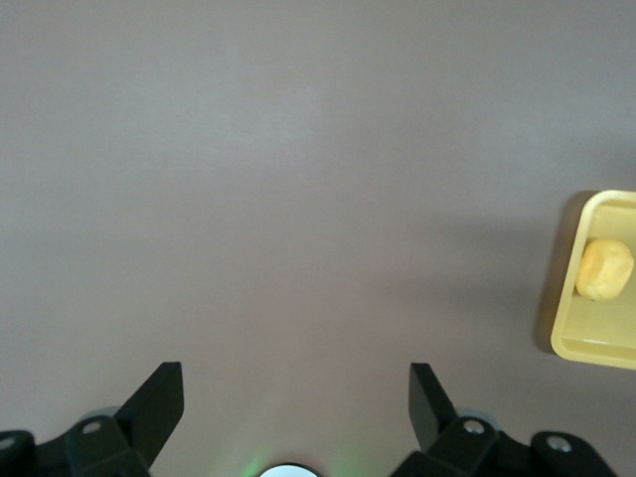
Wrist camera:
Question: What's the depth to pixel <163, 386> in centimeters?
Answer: 13.2

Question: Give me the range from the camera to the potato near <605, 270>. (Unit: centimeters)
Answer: 54.4

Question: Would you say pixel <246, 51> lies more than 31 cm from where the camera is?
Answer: Yes.

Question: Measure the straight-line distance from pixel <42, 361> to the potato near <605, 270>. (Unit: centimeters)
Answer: 96.8

